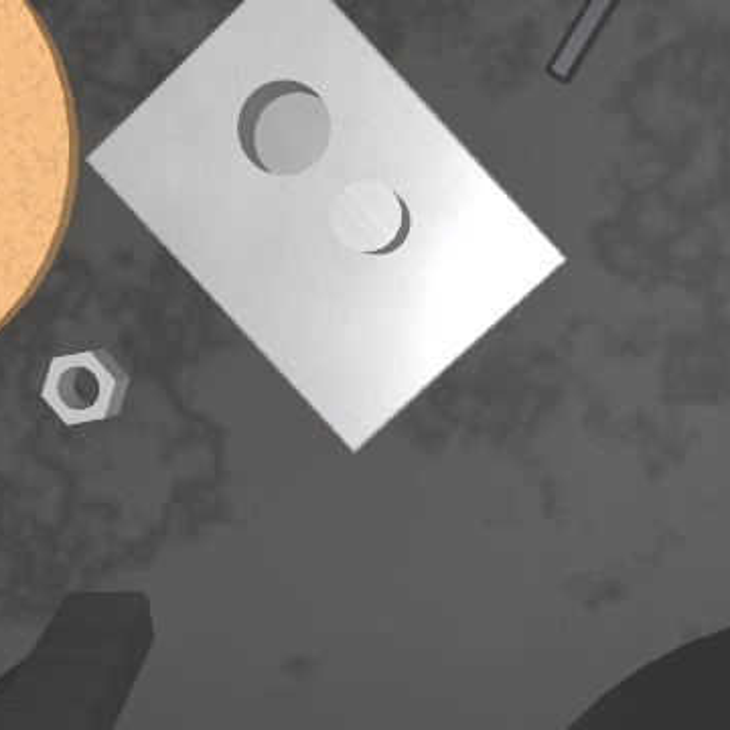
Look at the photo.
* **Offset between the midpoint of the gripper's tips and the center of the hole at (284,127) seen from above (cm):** 7 cm
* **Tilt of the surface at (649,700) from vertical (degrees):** 4°
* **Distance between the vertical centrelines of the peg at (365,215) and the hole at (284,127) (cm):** 2 cm
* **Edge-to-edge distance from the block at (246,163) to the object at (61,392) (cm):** 3 cm
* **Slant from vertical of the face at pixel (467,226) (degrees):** 90°
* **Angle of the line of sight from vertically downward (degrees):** 10°
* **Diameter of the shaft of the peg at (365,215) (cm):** 1 cm
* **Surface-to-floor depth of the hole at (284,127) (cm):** 1 cm
